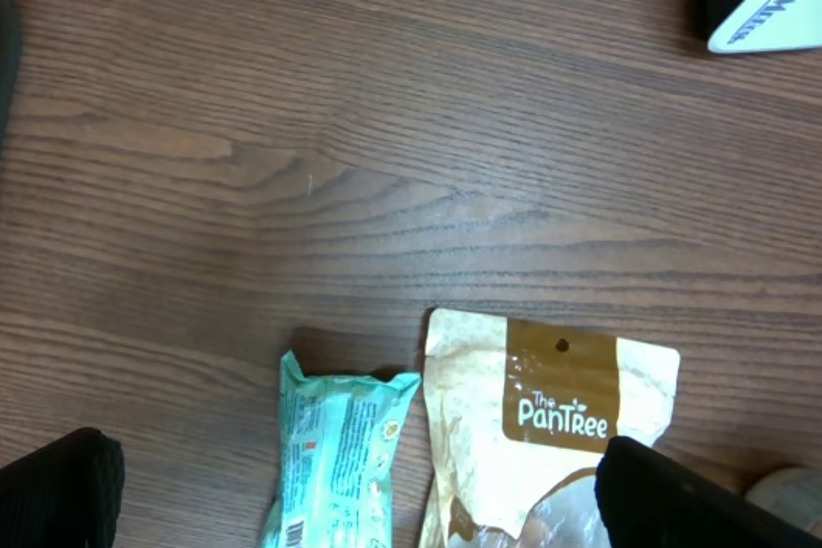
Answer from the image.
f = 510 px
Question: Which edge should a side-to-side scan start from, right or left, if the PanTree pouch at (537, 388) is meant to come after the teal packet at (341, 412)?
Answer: Left

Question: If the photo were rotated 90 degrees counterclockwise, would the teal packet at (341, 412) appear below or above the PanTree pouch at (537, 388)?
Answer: Below

